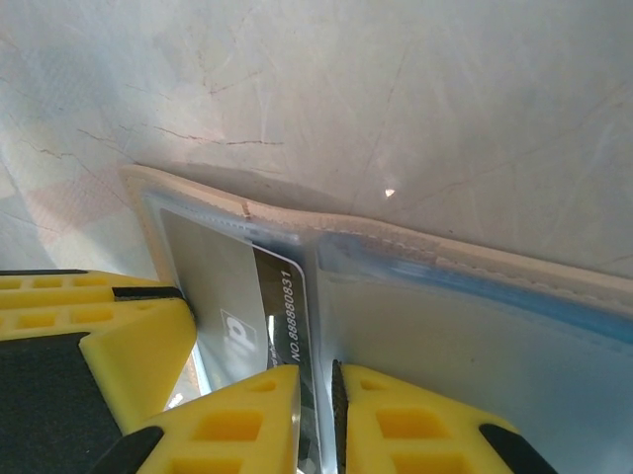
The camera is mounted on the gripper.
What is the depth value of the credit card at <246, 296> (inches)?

3.9 inches

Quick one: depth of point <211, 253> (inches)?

4.0 inches

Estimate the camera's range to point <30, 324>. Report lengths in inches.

3.8 inches

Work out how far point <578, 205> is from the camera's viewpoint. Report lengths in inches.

2.2 inches

